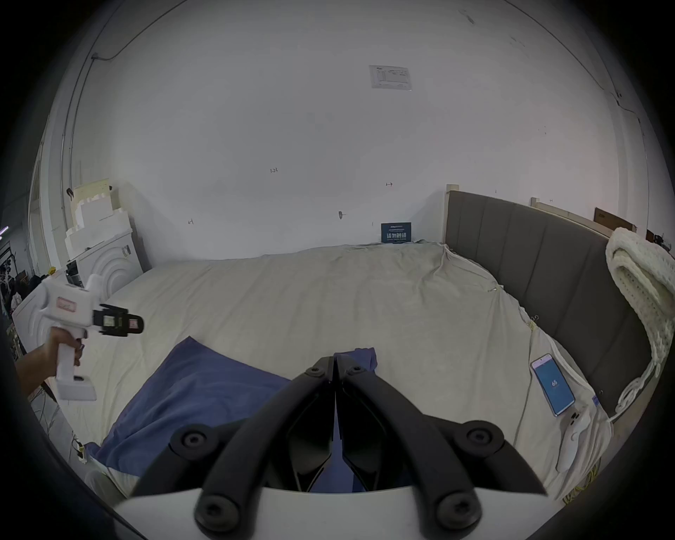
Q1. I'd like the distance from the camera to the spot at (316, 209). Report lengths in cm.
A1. 105 centimeters

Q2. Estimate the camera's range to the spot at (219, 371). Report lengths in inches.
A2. 14 inches

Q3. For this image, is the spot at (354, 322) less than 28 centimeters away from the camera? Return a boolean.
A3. false

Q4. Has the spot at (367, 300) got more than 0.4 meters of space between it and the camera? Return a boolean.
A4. true

